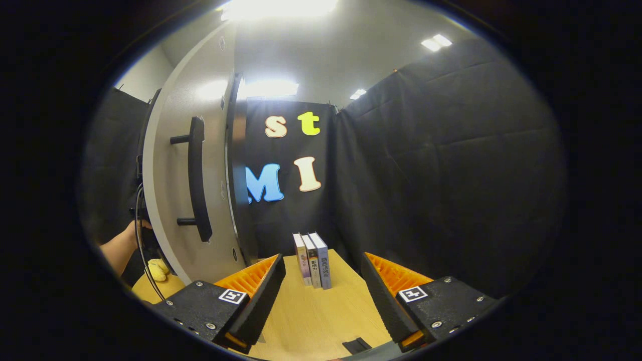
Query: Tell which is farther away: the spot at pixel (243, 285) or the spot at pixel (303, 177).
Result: spot at pixel (303, 177)
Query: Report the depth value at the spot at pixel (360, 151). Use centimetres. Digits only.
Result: 97.7
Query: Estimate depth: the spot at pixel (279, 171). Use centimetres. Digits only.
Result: 105.3
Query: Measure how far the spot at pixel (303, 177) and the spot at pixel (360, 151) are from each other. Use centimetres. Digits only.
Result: 42.6
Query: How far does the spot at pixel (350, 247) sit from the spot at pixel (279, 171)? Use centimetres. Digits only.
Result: 75.1
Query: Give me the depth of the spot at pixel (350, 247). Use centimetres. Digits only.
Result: 99.0
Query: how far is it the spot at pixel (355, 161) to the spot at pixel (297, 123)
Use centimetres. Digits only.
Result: 55.5
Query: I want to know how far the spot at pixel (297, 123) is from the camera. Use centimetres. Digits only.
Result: 113.1
